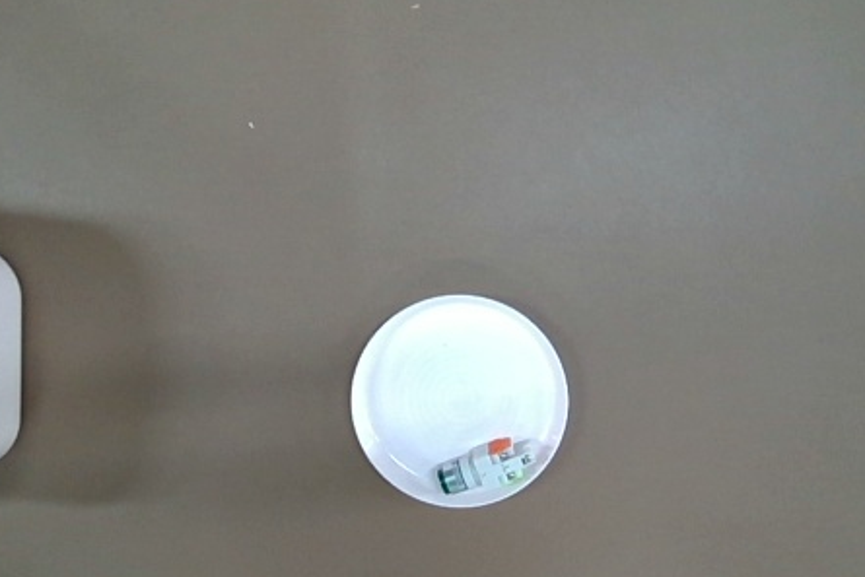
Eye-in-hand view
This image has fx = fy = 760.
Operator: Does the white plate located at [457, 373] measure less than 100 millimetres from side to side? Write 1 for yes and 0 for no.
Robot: 0
